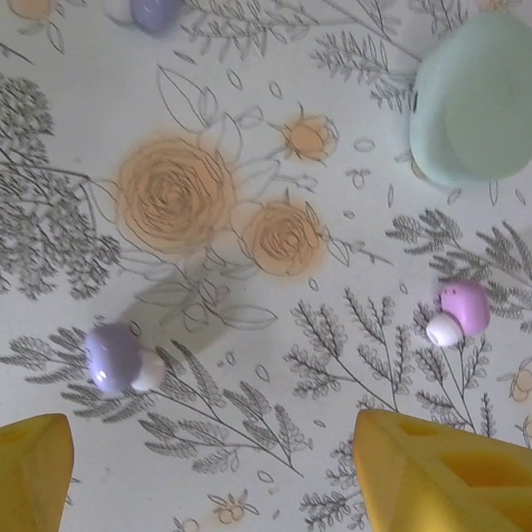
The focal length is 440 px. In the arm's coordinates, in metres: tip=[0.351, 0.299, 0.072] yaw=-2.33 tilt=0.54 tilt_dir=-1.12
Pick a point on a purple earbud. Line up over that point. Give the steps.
Purple earbud: at (465, 315)
Where the gripper would land: (178, 383)
Gap right in the image ≈ 0.105 m
Gap up in the image ≈ 0.020 m
Image right, in the arm's axes = (cos(yaw), sin(yaw)) = (cos(-2.33), sin(-2.33)) = (-0.688, -0.725)
Image up, in the arm's axes = (-sin(yaw), cos(yaw)) = (0.725, -0.688)
Move = gap right × image right + gap up × image up = 0.105 × (-0.688, -0.725) + 0.020 × (0.725, -0.688) = (-0.058, -0.090) m
Target = tip + move = (0.351, 0.299) + (-0.058, -0.090) = (0.293, 0.209) m
Distance to move = √((-0.058)² + (-0.090)²) = 0.107 m
Already lined up (within 0.02 m)? 0.107 ≥ 0.02, so no
